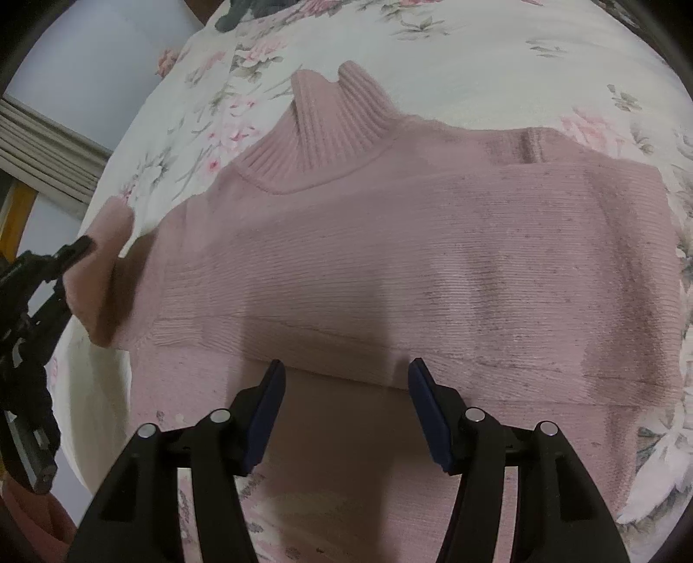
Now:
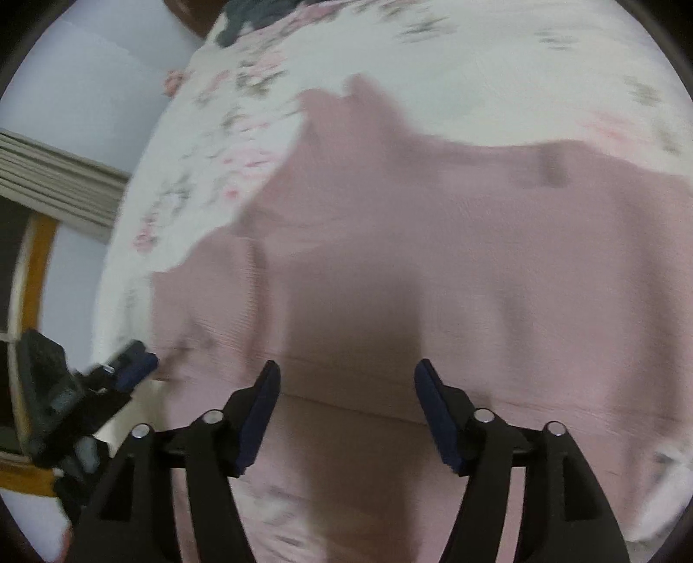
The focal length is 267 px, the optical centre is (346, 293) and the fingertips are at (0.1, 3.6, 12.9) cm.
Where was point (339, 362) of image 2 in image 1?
[303, 322]
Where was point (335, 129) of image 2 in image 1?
[321, 107]
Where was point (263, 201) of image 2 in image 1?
[242, 172]
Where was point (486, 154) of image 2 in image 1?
[465, 136]
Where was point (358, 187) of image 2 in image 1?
[337, 159]
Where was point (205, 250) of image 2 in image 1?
[180, 217]
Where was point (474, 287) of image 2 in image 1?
[447, 254]
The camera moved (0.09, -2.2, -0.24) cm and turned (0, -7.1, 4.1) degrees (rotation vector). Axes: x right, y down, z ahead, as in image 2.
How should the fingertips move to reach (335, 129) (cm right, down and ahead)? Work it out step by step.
In image 1: (321, 107)
Lens distortion: too large to triangulate
Estimated depth ≈ 19.6 cm
Right of the camera ≈ -1.0 cm
Down from the camera ≈ -14.0 cm
Offset = (right, down, depth) - fingertips = (-1.0, -14.0, 19.6) - (0.1, 3.6, 12.9) = (-1.1, -17.6, 6.7) cm
Is that point where the fingertips would close? no
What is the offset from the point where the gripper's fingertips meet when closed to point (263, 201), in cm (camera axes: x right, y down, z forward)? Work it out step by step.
In image 1: (242, 172)
Lens distortion: too large to triangulate
Estimated depth ≈ 20.9 cm
Right of the camera ≈ -7.1 cm
Down from the camera ≈ -7.9 cm
Offset = (right, down, depth) - fingertips = (-7.1, -7.9, 20.9) - (0.1, 3.6, 12.9) = (-7.2, -11.5, 8.0) cm
Is that point where the fingertips would close? no
